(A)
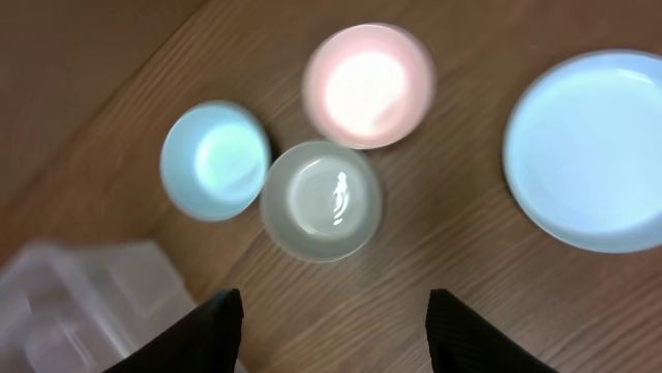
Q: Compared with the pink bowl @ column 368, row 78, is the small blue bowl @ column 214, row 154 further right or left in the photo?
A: left
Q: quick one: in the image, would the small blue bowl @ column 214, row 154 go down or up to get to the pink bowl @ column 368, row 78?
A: up
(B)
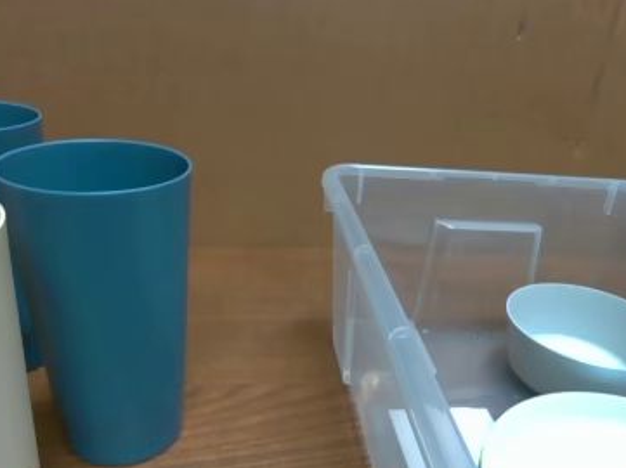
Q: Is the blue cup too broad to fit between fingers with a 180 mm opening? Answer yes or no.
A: no
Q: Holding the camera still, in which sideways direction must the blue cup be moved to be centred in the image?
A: right
